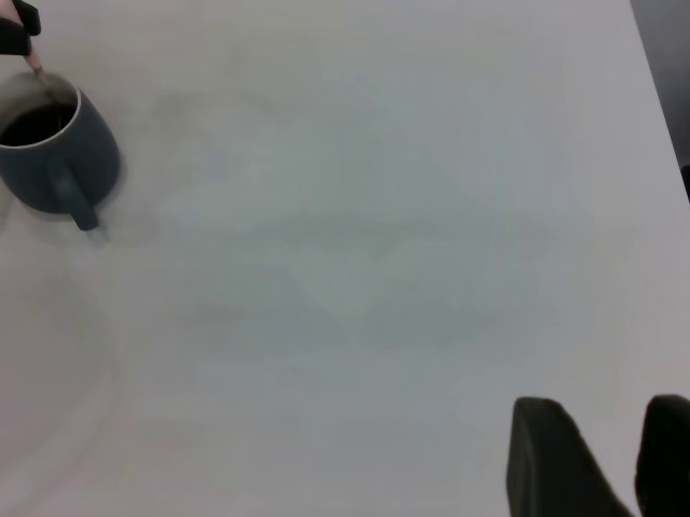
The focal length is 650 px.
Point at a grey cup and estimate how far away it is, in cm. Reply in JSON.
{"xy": [58, 152], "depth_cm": 48.8}
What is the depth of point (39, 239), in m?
0.539
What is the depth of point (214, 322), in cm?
50.4
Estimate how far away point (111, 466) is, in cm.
45.1
